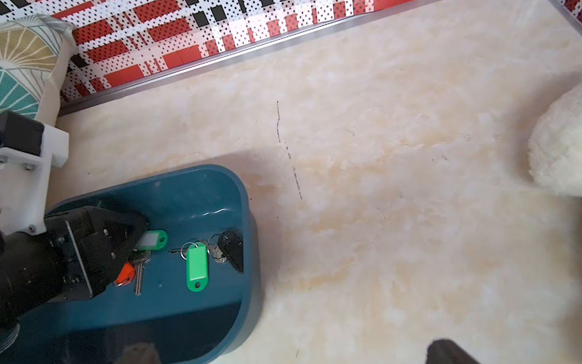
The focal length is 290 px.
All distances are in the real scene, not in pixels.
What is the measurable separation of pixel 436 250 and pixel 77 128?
540mm

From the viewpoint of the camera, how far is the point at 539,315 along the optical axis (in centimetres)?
22.5

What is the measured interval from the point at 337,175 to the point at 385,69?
0.160 metres

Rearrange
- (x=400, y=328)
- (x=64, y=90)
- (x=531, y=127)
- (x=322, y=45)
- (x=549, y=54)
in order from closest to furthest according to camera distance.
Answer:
(x=400, y=328)
(x=531, y=127)
(x=549, y=54)
(x=322, y=45)
(x=64, y=90)

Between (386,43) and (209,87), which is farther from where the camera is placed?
(209,87)

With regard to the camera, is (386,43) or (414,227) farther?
(386,43)

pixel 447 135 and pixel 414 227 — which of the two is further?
pixel 447 135

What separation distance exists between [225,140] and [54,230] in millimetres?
210

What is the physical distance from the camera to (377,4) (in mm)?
481

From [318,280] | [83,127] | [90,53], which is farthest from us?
[90,53]

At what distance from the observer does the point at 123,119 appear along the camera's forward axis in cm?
45.8

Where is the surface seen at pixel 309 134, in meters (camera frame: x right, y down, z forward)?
(0.023, -0.053, 0.363)

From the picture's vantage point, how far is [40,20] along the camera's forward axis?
434 mm

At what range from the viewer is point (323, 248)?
28.8 centimetres

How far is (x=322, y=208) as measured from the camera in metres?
0.310

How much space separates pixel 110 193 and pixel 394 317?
298 mm

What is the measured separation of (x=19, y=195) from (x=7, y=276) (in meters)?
0.067

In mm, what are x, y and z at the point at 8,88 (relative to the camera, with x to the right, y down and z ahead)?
(-362, -110, 376)

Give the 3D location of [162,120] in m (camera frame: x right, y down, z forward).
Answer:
(-0.192, -0.085, 0.437)

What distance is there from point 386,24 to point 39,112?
0.493m

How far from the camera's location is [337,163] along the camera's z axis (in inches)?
13.13

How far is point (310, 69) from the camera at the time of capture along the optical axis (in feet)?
1.377

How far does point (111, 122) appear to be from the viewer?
459 millimetres
